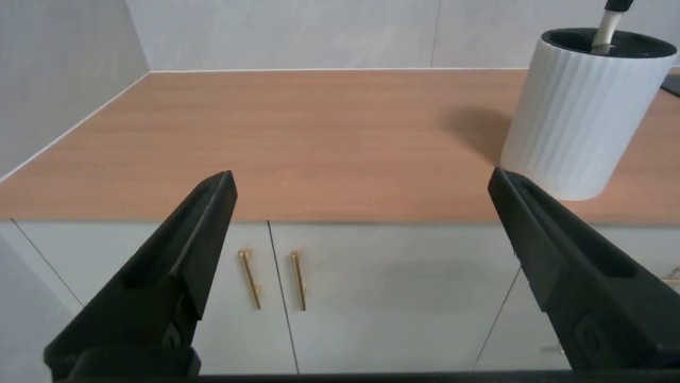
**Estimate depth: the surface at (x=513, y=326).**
around 69.1 cm

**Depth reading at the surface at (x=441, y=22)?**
around 88.6 cm

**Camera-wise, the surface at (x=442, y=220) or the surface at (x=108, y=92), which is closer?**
the surface at (x=442, y=220)

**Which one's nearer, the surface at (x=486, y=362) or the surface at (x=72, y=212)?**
the surface at (x=72, y=212)

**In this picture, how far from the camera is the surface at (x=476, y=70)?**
around 94.8 cm

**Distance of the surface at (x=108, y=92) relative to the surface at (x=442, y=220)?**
around 82.3 cm

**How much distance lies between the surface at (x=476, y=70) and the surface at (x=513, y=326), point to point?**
around 66.0 cm

